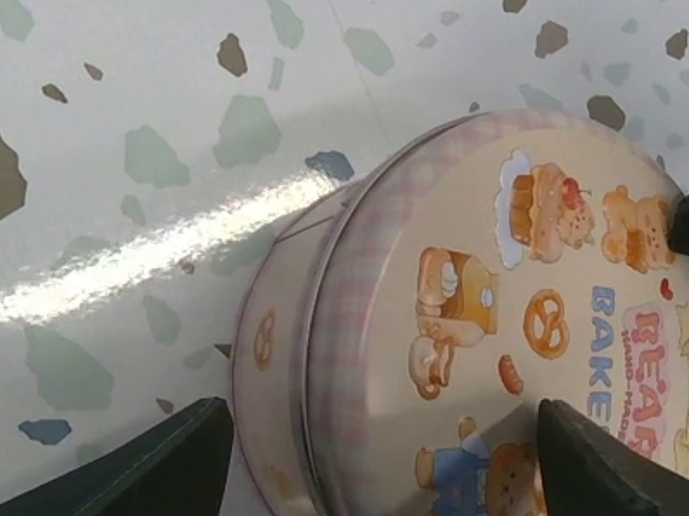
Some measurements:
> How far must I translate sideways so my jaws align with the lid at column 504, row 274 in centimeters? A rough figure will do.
right: 3 cm
